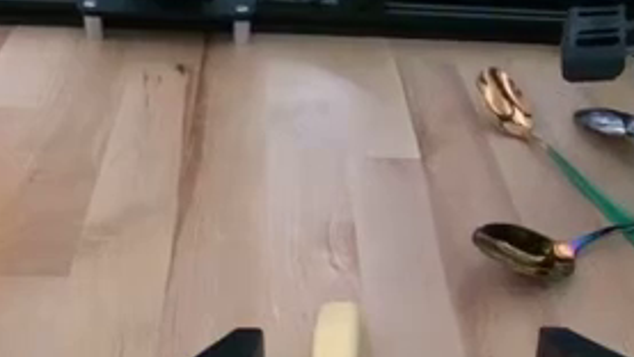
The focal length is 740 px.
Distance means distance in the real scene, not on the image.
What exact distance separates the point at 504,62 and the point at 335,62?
0.126 metres

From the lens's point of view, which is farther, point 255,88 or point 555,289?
point 255,88

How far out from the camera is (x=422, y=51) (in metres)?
0.557

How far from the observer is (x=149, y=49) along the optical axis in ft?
1.750

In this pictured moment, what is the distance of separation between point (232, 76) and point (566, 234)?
24.3 cm

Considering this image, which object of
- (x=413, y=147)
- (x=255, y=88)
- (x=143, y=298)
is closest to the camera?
(x=143, y=298)

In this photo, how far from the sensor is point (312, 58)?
1.759 ft

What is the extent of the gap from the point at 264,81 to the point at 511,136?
166 millimetres

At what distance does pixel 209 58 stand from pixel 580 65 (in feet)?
0.824

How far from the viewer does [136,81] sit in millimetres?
494

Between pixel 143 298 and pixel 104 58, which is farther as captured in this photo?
pixel 104 58

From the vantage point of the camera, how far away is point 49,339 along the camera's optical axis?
313mm

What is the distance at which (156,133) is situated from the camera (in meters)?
0.447

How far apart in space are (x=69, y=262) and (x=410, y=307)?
163 mm

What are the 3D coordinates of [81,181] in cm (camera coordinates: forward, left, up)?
(40.5, 12.7, -0.2)

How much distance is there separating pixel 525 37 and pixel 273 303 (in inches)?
13.43

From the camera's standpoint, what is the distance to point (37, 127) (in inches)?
17.50

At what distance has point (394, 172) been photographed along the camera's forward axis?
42.8 cm

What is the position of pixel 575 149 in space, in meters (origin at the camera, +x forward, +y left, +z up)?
(0.460, -0.161, 0.017)

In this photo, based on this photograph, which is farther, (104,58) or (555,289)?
(104,58)

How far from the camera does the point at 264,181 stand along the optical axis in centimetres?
41.3

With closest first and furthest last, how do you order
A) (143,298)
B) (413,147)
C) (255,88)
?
1. (143,298)
2. (413,147)
3. (255,88)

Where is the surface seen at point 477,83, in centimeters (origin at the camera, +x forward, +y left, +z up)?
(50.0, -10.8, 6.3)
